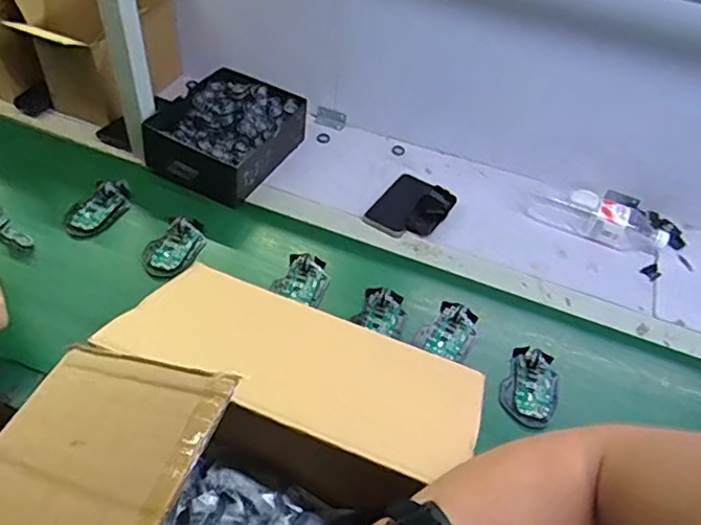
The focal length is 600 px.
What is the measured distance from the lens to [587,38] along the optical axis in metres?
0.908

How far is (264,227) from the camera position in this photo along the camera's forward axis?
38.04 inches

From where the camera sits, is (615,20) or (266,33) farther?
(266,33)

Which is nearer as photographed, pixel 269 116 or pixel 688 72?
pixel 688 72

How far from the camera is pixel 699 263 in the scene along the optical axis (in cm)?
97.5

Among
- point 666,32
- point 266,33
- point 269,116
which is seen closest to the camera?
point 666,32

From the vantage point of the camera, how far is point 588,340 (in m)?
0.854

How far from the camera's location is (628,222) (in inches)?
37.78

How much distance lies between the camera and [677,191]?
1.015 meters

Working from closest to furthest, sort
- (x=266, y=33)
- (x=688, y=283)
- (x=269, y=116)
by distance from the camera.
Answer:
(x=688, y=283)
(x=269, y=116)
(x=266, y=33)

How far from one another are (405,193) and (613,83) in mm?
378

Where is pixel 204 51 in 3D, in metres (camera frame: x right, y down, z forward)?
(-0.298, -0.430, 1.213)

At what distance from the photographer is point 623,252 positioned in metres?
0.971

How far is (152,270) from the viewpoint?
88.1 centimetres

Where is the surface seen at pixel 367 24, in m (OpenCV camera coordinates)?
(0.032, -0.444, 1.109)

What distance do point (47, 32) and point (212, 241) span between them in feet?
1.414

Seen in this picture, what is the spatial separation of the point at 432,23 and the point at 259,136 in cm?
36.1

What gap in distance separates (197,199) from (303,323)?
464 millimetres

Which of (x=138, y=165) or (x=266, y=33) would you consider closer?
(x=138, y=165)

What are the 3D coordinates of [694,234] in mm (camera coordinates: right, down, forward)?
(586, -47, 1014)

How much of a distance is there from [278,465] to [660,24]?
30.55 inches

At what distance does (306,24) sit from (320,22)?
0.032m

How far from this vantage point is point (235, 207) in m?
0.987
